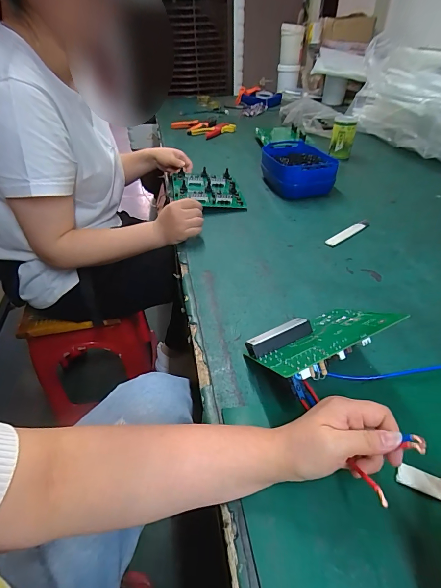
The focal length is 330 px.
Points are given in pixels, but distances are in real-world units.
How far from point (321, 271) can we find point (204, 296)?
0.222 meters

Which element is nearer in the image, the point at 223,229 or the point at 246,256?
the point at 246,256

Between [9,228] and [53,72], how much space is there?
0.308 meters

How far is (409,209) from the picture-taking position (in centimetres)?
78.2

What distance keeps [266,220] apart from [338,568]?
619 millimetres

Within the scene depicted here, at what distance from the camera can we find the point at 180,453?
0.299 metres

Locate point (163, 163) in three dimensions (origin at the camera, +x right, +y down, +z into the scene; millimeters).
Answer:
(-154, -354, 907)

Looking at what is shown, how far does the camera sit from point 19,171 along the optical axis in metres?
0.553

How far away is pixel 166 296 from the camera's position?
874mm

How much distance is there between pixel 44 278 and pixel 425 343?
2.358 ft

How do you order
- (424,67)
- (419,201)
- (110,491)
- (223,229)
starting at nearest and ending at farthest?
1. (110,491)
2. (223,229)
3. (419,201)
4. (424,67)

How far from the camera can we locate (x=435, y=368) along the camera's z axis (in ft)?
1.383

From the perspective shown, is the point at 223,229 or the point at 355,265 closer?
the point at 355,265

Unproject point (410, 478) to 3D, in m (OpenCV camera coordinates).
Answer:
(0.186, 0.181, 0.325)

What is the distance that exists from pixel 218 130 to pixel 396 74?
2.044ft

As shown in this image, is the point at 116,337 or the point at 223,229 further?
the point at 116,337

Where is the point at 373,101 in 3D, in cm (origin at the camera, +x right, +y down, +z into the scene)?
(55.8, -70.5, 121.8)

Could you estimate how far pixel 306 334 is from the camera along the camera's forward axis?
41.9 centimetres

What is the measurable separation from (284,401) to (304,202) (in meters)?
0.575

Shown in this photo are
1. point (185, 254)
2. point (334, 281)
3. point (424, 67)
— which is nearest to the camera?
point (334, 281)

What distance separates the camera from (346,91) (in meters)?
1.551

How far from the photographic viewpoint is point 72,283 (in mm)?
731

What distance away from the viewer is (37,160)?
55.3 centimetres
